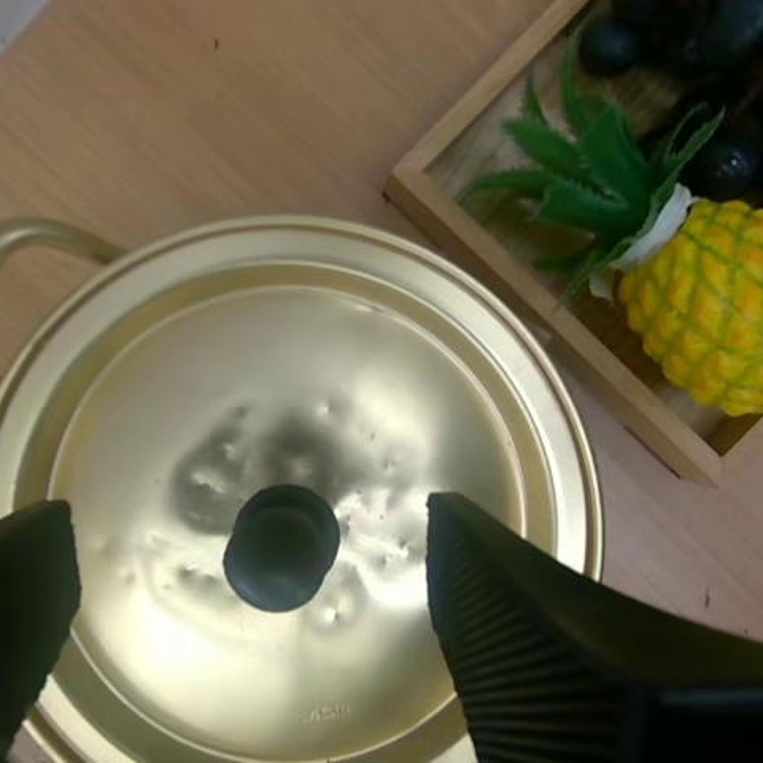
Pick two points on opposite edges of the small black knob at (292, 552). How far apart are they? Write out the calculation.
Actual size ≈ 2.5 cm
Endpoints: (232, 528), (331, 568)
Size in the image = √((331 - 232)² + (568 - 528)²) = 107 px
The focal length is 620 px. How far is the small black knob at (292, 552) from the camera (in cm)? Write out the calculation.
Depth = focal length · actual size / size in the image = 620 · 2.5 / 107 = 14.5 cm
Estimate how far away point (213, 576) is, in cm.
16.7
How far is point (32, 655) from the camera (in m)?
0.099
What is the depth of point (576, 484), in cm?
16.7
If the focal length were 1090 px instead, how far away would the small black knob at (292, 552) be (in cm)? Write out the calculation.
Depth = focal length · actual size / size in the image = 1090 · 2.5 / 107 = 25.5 cm
